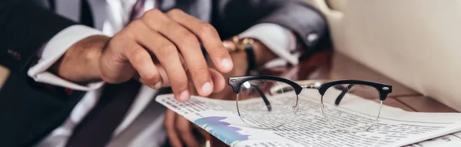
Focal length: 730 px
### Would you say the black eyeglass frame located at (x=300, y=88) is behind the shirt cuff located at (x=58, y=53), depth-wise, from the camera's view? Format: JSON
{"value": false}

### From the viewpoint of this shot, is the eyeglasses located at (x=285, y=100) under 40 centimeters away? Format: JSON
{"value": false}

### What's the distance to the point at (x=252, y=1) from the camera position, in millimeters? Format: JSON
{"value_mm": 946}

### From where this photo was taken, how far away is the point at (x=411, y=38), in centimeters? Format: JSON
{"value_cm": 69.6}

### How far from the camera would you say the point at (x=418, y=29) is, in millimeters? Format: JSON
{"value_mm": 682}

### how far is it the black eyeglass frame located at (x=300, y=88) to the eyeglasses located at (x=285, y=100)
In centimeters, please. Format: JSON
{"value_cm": 7.5}

